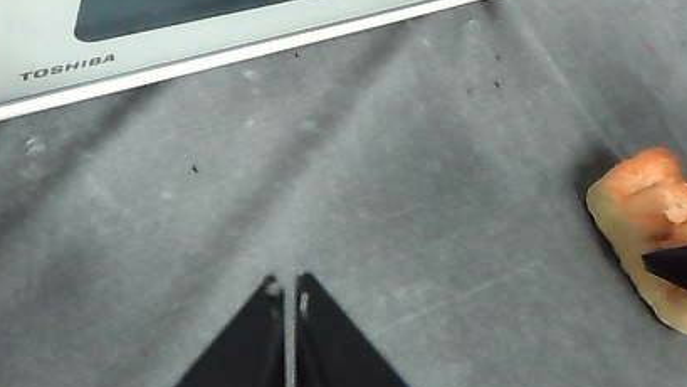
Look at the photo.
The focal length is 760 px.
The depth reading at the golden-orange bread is 43 cm.
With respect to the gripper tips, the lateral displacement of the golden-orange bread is 20 cm to the right.
